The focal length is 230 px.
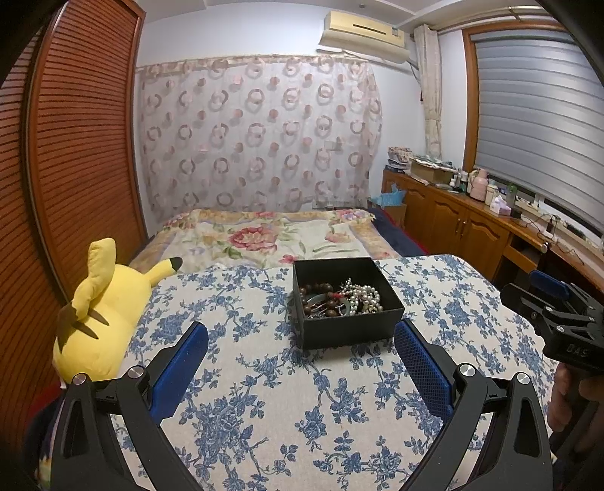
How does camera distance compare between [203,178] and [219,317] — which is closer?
[219,317]

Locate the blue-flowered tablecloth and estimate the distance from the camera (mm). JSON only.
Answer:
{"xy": [245, 397], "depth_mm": 215}

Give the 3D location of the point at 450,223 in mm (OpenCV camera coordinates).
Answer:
(1064, -242, 1399)

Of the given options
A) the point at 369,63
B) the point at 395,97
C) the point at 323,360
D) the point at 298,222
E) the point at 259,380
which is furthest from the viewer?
the point at 395,97

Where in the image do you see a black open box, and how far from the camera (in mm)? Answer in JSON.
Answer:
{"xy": [350, 328], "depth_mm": 264}

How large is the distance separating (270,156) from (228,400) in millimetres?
2037

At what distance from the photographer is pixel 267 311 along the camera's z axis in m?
0.34

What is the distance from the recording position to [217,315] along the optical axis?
0.32m

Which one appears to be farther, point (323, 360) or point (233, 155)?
point (233, 155)

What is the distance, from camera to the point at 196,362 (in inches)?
3.60

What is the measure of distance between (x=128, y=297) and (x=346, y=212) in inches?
53.83

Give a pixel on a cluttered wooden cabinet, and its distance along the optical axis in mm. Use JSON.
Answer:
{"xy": [472, 211], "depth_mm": 1197}

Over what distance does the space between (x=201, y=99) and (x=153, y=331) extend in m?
2.05

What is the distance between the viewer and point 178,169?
5.879ft

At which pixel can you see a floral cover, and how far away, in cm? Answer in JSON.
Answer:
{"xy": [264, 237], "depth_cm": 119.5}

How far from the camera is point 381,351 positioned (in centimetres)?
27.4

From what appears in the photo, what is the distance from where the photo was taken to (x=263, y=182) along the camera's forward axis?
80.32 inches

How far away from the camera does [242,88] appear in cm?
157.7

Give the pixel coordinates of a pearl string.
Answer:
(362, 296)

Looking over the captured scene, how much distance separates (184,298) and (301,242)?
2.806 feet

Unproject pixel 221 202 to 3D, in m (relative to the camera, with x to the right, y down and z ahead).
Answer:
(-0.749, -0.514, 2.037)

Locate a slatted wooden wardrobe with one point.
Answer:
[75, 159]

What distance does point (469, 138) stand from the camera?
1.40m
